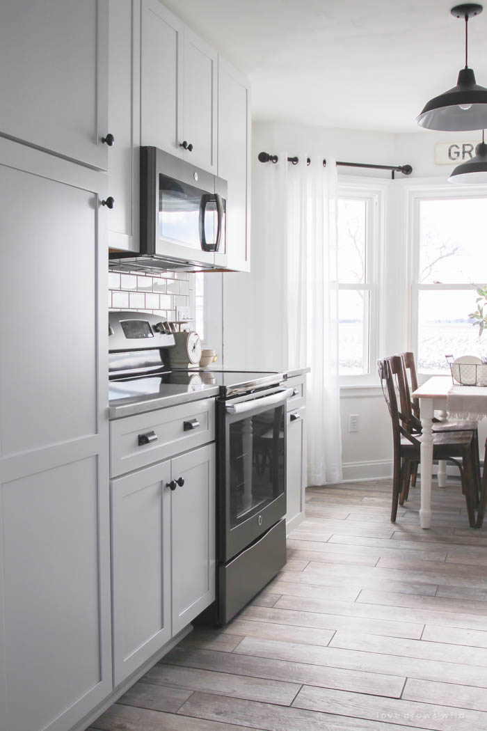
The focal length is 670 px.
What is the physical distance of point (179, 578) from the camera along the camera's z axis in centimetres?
226

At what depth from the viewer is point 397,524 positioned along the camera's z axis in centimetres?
391

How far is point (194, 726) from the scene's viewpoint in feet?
6.33

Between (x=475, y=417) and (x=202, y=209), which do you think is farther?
(x=475, y=417)

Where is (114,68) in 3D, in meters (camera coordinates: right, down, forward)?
(-0.46, -1.06, 2.40)

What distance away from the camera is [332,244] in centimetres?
477

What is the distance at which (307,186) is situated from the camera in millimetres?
4719

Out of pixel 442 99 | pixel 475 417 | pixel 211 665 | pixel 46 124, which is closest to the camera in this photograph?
pixel 46 124

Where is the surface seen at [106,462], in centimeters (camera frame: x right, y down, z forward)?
(-38, 27, 186)

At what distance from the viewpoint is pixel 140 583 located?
6.62 feet

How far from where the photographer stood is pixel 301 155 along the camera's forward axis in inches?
185

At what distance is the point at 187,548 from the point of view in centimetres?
231

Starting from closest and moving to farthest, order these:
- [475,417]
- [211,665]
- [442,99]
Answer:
[211,665] → [442,99] → [475,417]

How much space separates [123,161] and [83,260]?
85cm

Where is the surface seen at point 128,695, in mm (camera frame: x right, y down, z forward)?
(-359, 1028, 2105)

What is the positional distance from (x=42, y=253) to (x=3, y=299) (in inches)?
7.3

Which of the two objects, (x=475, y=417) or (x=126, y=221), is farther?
(x=475, y=417)

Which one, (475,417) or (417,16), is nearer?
(417,16)

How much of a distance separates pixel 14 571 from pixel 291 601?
1.60 meters

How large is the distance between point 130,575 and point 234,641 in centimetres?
70

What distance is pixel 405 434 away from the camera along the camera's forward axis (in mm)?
3947

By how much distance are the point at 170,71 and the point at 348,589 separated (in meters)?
2.33

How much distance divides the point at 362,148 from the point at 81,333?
380 cm
